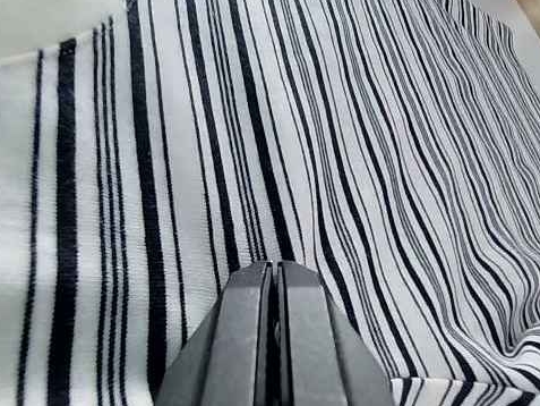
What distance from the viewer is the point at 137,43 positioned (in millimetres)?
123

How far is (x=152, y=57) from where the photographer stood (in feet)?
0.40

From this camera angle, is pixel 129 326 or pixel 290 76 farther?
pixel 290 76

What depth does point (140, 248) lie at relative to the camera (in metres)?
0.09

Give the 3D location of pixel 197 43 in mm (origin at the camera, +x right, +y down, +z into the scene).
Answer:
(-26, -58, 137)

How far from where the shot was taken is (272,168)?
12.7 centimetres

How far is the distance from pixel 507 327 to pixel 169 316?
152mm

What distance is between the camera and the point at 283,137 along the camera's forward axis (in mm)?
137

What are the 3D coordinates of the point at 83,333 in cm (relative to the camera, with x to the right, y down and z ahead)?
(-4.2, 2.9, 7.5)

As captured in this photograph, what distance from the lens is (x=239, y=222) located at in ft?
0.36

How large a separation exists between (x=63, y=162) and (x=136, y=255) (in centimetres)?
3.0

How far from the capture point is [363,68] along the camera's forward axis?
197 mm

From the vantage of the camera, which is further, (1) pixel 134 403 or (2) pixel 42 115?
(2) pixel 42 115

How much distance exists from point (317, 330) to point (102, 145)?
76 mm

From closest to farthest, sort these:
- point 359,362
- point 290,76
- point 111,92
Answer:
1. point 359,362
2. point 111,92
3. point 290,76

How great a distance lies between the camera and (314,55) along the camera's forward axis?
17.5 cm

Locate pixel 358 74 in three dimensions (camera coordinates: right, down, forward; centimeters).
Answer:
(4.7, -6.7, 19.1)

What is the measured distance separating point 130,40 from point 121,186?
0.06 m

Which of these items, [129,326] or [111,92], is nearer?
[129,326]

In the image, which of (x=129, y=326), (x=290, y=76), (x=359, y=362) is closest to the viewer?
(x=359, y=362)

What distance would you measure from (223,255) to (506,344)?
132 mm

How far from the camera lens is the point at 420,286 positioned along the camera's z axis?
5.38 inches
